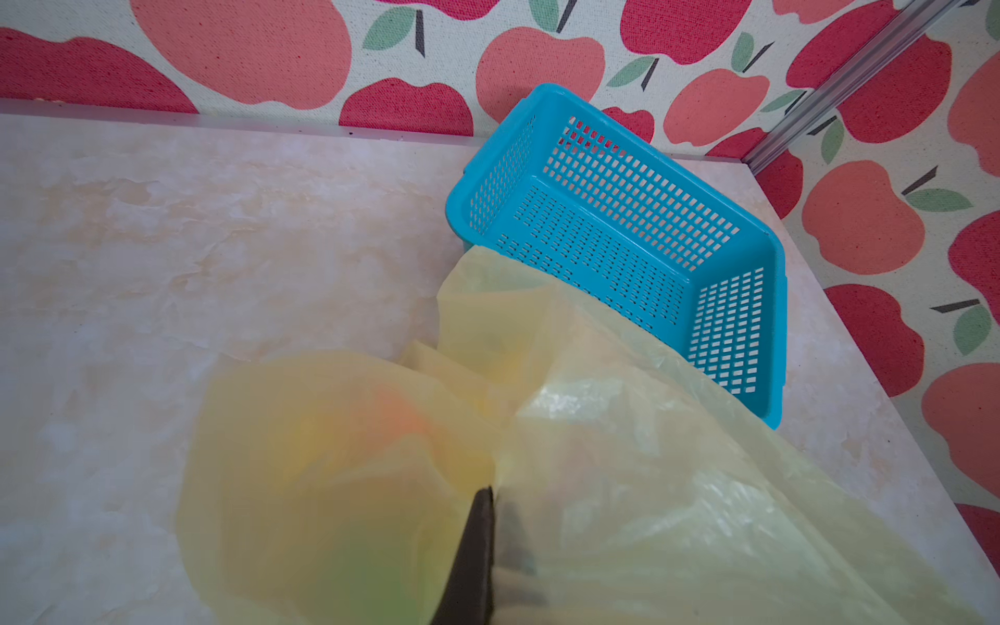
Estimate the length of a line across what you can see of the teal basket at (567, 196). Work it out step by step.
Physical span ≈ 35.9 cm
Edges: (482, 147), (786, 328)
Apparent span = √((786 - 482)² + (328 - 147)²) = 354 px
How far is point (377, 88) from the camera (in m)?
0.438
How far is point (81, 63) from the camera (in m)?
0.346
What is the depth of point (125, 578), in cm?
23.3
